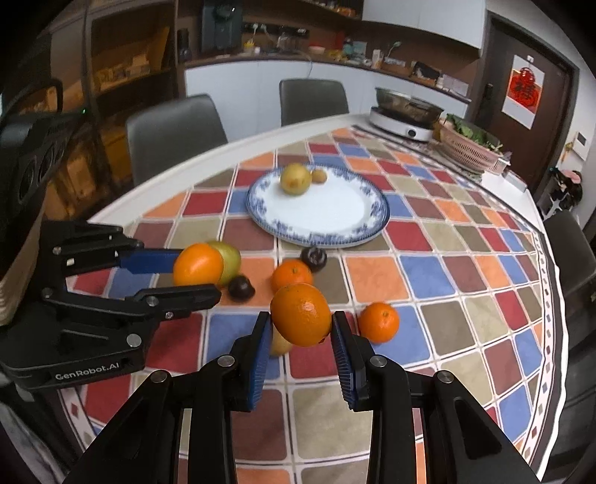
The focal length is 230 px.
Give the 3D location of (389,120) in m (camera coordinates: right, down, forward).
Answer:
(0.287, -0.447, 0.617)

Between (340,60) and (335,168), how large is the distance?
1747 millimetres

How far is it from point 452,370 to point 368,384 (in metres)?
0.19

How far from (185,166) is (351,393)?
50.6 cm

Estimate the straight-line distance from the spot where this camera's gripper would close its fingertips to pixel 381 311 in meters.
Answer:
0.10

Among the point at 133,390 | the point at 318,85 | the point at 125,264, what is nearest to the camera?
the point at 125,264

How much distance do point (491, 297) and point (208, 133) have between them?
0.96 meters

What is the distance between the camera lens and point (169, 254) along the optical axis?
14.1 cm

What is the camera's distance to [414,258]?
285mm

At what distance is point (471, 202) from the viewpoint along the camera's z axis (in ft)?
1.37

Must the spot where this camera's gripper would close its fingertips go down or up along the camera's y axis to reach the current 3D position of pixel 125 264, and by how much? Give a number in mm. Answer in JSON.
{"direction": "up", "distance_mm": 31}

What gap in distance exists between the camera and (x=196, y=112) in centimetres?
67.5

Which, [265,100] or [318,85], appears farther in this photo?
[265,100]

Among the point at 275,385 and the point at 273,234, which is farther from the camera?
the point at 273,234

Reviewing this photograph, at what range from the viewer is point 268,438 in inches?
5.62

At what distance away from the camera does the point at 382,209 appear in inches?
12.99

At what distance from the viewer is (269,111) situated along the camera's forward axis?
1.06 meters

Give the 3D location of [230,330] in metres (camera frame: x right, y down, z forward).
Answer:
(-0.068, 0.071, 0.207)

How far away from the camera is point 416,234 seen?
1.042 feet

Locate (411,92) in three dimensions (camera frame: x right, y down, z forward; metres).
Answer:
(0.872, -1.306, 1.324)

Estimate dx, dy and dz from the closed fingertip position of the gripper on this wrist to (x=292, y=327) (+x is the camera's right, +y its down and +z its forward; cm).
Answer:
(-0.5, -0.1, -1.8)

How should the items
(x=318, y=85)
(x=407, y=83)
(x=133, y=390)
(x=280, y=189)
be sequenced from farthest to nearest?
1. (x=407, y=83)
2. (x=318, y=85)
3. (x=280, y=189)
4. (x=133, y=390)

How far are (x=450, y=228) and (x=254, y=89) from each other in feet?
3.56

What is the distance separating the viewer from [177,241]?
0.917 feet

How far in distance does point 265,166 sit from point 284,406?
40.1cm

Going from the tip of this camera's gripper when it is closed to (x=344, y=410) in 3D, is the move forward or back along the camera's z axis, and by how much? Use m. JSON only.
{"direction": "forward", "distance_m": 0.032}

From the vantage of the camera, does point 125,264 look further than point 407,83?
No
